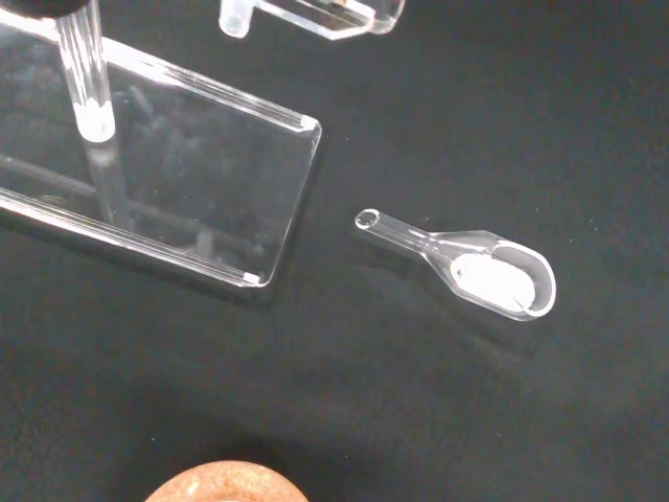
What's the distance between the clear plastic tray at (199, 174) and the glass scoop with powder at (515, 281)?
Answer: I get 6.6 inches.
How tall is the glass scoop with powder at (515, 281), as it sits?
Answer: Its top is 1.0 inches up.
